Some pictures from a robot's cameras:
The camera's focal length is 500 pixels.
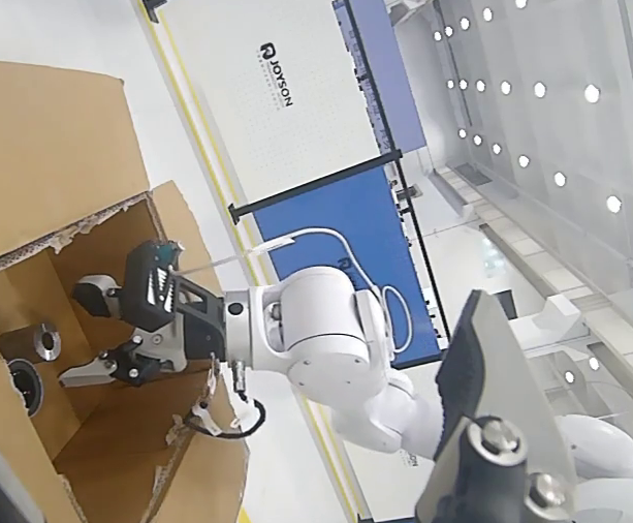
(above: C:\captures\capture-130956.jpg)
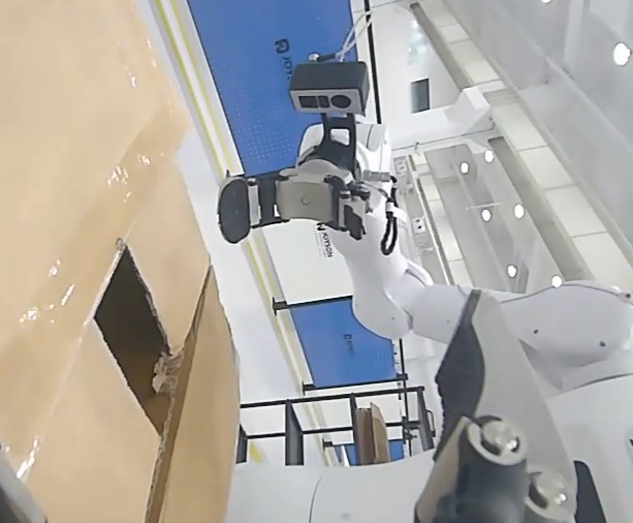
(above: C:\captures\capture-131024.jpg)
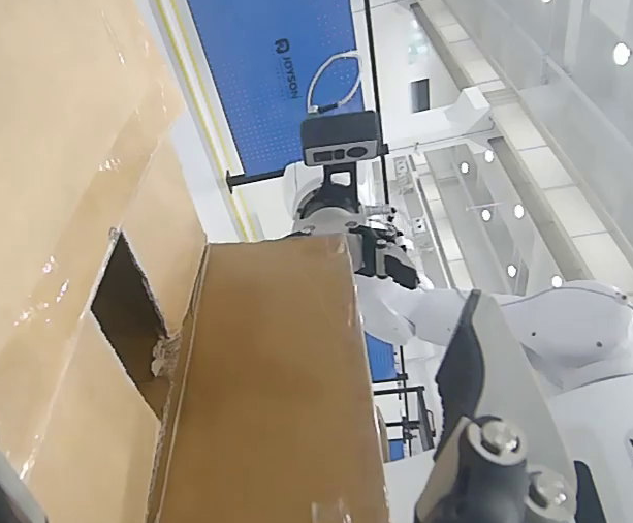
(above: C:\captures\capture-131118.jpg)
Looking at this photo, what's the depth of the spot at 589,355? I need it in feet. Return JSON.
{"answer_ft": 1.9}
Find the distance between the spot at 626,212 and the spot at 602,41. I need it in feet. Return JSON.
{"answer_ft": 6.0}
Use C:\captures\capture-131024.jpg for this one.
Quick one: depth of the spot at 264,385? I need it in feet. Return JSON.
{"answer_ft": 12.5}
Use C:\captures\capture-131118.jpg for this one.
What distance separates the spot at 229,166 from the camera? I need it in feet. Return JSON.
{"answer_ft": 11.8}
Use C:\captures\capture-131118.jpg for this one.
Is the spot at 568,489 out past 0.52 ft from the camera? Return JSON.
{"answer": false}
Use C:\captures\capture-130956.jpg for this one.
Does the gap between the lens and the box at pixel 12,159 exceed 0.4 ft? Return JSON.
{"answer": true}
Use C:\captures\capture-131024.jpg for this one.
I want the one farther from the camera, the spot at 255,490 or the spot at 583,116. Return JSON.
{"answer": "spot at 583,116"}
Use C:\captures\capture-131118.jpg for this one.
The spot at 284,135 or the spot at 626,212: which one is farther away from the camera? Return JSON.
{"answer": "spot at 626,212"}
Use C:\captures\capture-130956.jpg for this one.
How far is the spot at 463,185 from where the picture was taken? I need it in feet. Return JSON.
{"answer_ft": 27.2}
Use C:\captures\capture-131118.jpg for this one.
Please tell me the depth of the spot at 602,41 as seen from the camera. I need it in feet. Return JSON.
{"answer_ft": 18.8}
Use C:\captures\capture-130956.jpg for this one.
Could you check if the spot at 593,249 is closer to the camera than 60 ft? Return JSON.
{"answer": true}
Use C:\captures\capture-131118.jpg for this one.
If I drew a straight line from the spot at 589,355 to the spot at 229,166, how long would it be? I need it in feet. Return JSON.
{"answer_ft": 10.7}
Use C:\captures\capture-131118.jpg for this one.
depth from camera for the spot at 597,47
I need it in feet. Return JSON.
{"answer_ft": 19.1}
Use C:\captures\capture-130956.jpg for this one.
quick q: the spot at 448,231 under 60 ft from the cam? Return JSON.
{"answer": true}
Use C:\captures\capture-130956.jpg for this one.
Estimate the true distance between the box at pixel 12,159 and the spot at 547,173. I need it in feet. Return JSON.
{"answer_ft": 28.3}
